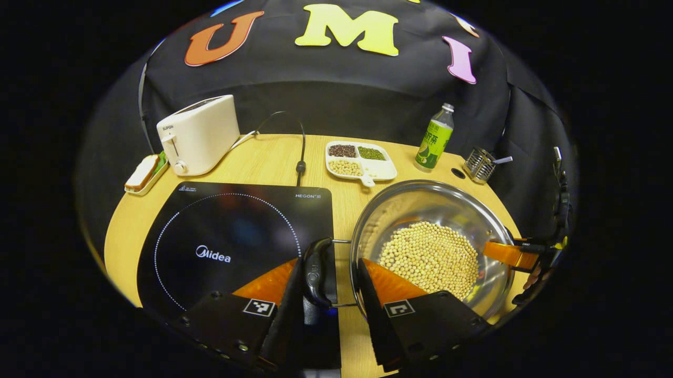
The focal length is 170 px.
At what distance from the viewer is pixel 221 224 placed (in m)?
0.165

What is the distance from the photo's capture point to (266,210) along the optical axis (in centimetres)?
19.4

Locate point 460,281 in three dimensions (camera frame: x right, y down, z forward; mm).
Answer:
(171, 139, 150)

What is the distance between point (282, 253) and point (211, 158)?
279 millimetres

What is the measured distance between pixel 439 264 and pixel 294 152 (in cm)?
37.5

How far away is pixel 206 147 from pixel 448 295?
0.405 meters

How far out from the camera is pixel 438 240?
205 millimetres

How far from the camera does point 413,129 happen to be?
1.783ft

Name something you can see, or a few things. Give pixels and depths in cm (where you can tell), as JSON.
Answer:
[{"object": "induction cooktop", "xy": [231, 241], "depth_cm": 15.2}, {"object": "pale beans", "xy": [428, 256], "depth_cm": 18.4}, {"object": "green bottle", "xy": [436, 139], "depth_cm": 30.7}, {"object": "toaster", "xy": [200, 134], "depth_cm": 21.7}, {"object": "wire rack", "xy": [479, 164]}]

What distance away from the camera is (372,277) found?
10.8cm

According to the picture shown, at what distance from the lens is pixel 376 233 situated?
0.191 meters

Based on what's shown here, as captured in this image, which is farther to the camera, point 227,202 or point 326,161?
point 326,161

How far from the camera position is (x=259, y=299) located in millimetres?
73

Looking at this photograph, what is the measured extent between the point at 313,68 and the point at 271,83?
13.3 cm

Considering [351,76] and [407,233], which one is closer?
[407,233]

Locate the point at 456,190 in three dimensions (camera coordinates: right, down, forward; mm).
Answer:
(184, -2, 208)

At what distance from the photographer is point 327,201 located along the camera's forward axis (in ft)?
0.731

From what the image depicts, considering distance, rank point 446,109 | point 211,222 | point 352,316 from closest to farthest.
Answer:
point 352,316 → point 211,222 → point 446,109
